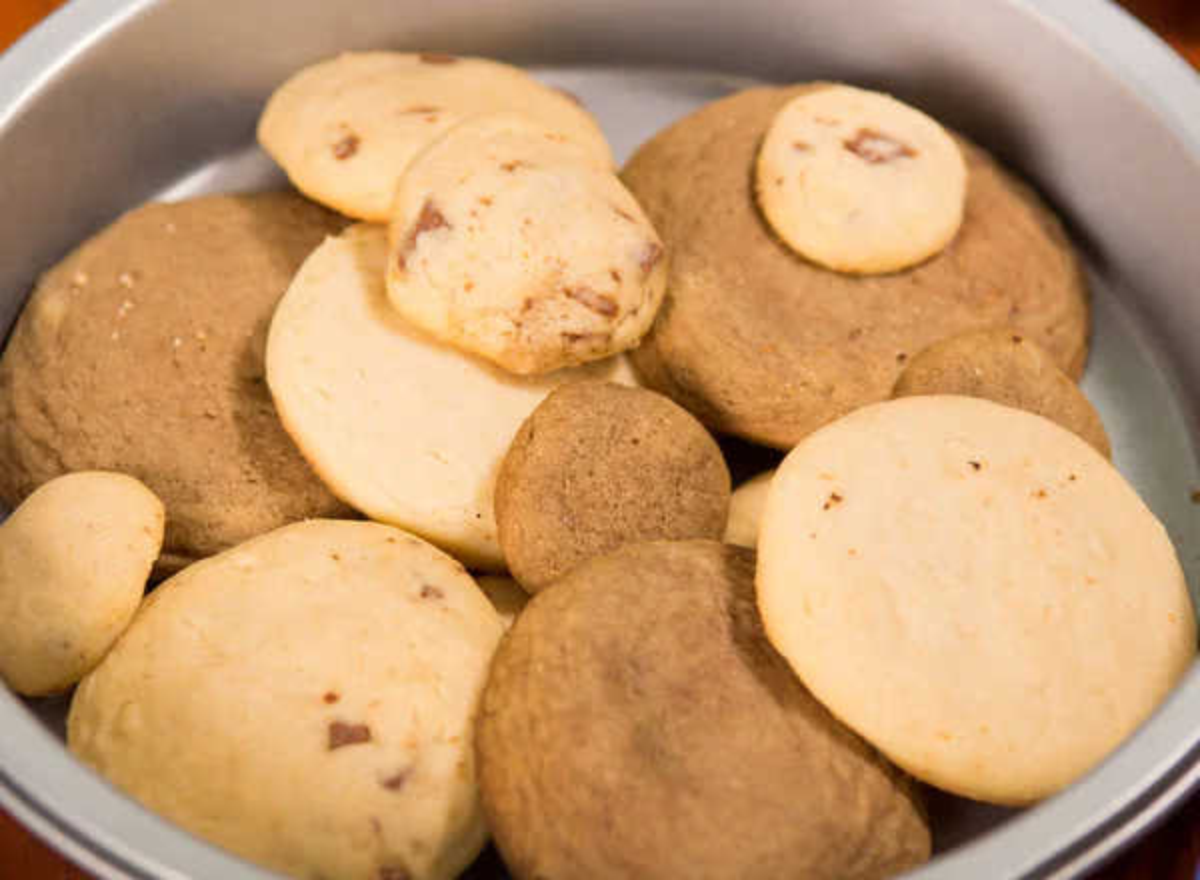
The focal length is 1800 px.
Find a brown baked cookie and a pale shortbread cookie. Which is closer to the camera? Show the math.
Brown baked cookie: at (811, 313), depth: about 33.3 cm
Pale shortbread cookie: at (971, 593), depth: about 28.1 cm
Depths: 28.1 < 33.3
Answer: pale shortbread cookie
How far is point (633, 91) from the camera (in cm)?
40.1
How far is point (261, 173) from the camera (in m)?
0.385
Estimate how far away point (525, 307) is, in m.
0.311
